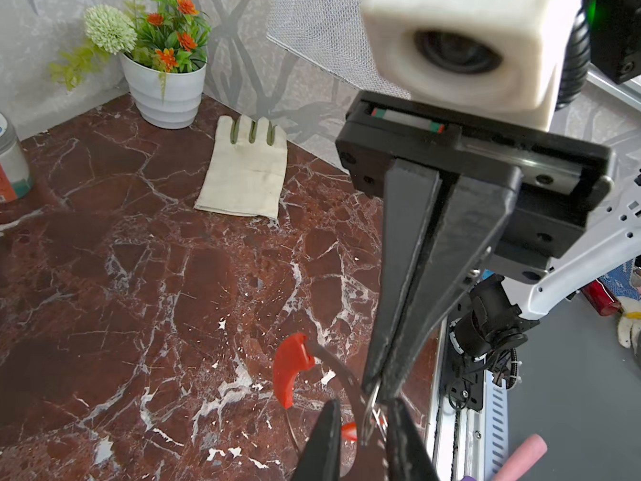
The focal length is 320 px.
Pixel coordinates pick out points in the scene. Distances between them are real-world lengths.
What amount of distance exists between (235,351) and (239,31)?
1.941ft

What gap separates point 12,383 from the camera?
37.1cm

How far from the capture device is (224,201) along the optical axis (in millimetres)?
570

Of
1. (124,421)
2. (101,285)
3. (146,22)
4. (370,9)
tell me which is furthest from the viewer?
(146,22)

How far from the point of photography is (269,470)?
37.3cm

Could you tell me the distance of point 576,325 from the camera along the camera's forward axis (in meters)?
0.63

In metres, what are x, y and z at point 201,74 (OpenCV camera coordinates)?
(-0.199, -0.267, 0.582)

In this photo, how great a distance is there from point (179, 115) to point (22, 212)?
263 mm

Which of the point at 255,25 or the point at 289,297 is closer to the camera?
the point at 289,297

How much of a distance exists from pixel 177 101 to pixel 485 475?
720 millimetres

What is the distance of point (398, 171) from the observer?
0.371 feet

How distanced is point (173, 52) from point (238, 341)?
439 millimetres

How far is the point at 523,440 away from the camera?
455 millimetres

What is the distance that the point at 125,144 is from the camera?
59.2cm

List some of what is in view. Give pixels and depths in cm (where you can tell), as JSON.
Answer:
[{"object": "flower pot", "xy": [171, 93], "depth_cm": 57.2}, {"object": "white glove", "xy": [245, 171], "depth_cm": 61.9}, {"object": "keyring", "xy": [336, 362]}]

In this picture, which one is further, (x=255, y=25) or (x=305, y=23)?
(x=255, y=25)

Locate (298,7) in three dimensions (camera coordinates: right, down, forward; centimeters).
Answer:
(-3.4, -37.9, 56.2)

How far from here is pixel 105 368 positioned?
0.40m
